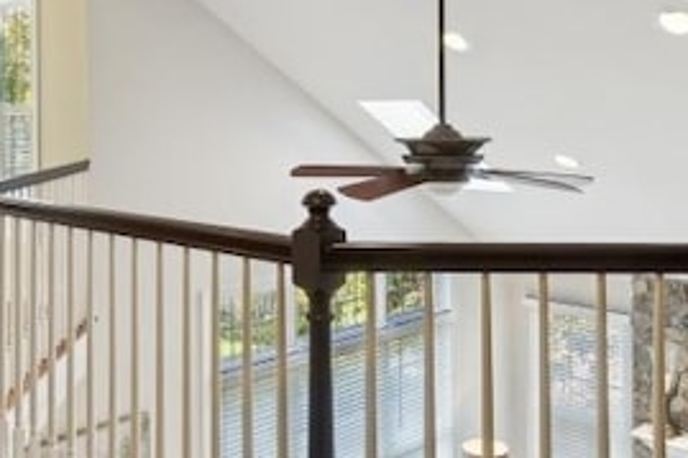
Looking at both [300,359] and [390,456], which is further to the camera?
[390,456]

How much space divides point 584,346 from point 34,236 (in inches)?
265

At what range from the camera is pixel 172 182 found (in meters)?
5.84

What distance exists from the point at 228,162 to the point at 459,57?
181cm

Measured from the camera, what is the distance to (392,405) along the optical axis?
340 inches

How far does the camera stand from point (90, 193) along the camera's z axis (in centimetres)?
532

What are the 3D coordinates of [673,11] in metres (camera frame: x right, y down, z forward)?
(1.52, -1.01, 4.18)

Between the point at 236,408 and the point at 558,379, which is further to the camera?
the point at 558,379

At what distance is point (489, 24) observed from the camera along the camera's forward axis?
4.92 metres

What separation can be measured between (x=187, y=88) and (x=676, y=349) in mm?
4623

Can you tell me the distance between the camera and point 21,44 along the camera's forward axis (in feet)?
20.3

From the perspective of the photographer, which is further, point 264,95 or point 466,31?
point 264,95

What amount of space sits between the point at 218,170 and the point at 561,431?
4.66 metres

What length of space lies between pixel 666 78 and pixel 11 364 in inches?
138

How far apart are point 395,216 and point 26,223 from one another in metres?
5.00

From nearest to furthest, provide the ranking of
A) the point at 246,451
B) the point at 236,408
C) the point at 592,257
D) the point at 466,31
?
the point at 592,257
the point at 246,451
the point at 466,31
the point at 236,408

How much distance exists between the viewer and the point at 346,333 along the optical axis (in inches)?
311

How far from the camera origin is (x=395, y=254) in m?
1.85

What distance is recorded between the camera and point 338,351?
7.93 m

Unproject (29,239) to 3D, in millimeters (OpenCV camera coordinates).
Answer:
(-1086, 33, 3040)

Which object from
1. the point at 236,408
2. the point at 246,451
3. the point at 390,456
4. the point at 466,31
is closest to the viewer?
the point at 246,451

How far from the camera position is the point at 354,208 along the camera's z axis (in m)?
7.48

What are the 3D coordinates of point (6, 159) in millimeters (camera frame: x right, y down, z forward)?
(-2448, -502, 6316)
